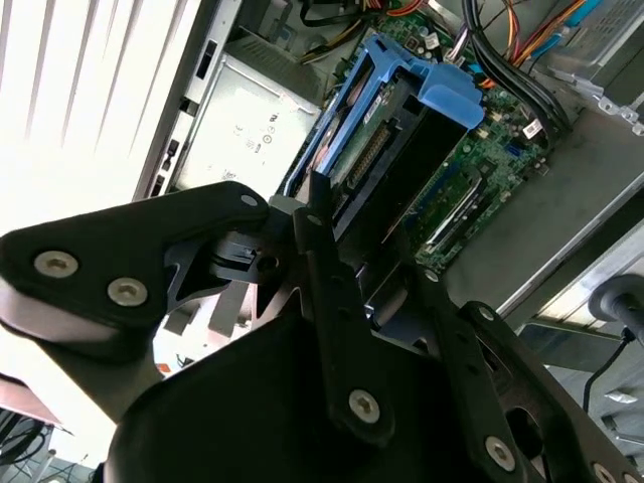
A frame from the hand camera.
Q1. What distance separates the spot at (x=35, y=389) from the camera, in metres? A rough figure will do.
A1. Roughly 0.07 m from the viewpoint.

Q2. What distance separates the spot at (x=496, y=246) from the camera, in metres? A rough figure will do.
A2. Roughly 0.45 m from the viewpoint.

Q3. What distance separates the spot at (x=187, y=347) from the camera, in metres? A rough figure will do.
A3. Roughly 0.66 m from the viewpoint.

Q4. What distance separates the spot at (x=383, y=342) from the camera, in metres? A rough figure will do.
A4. Roughly 0.09 m from the viewpoint.

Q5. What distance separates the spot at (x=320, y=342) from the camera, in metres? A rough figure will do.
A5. Roughly 0.07 m from the viewpoint.

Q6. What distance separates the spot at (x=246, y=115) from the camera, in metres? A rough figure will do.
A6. Roughly 0.30 m from the viewpoint.

